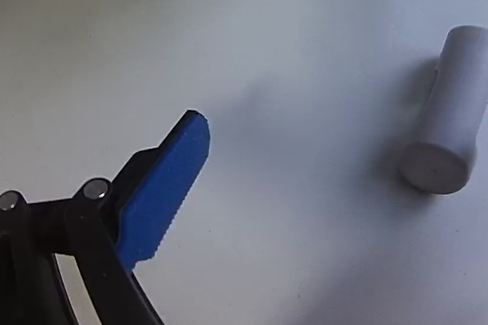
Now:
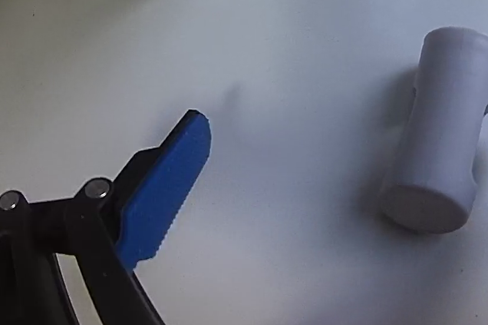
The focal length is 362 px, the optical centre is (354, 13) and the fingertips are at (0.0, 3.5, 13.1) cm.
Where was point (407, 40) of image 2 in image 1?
[430, 38]
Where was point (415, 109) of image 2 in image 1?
[435, 86]
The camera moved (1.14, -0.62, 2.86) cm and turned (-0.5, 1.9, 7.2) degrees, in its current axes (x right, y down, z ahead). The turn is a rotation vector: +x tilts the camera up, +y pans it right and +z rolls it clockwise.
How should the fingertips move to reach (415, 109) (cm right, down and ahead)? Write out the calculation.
Match in image 1: (435, 86)
Lens distortion: small
Without the rotation = (435, 86) rotated by (0.5, -1.9, -7.2) degrees = (431, 72)
Parallax in y = 72 - 109 = -37 px
Pixels from centre = 72 - 13 = 59 px
Depth = (focal length * move down - pixels from centre * move ahead) / parallax = (362 * (-0.62) - 59 * 2.86) / (-37) = (-224.44 - 168.74) / (-37) = -393.18 / (-37) = 10.6 cm
Right of the camera = (x - centre x) * depth / focal length = (415 - 354) * 10.6 / 362 = 1.8 cm
Down from the camera = (y - centre y) * depth / focal length = (109 - 13) * 10.6 / 362 = 2.8 cm
Offset = (right, down, depth) - fingertips = (1.8, 2.8, 10.6) - (0.0, 3.5, 13.1) = (1.8, -0.7, -2.5) cm
If I closed now, would that point be between the fingertips? maybe
